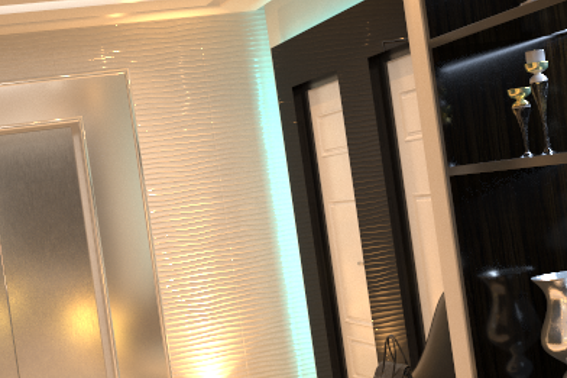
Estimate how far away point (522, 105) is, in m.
4.369
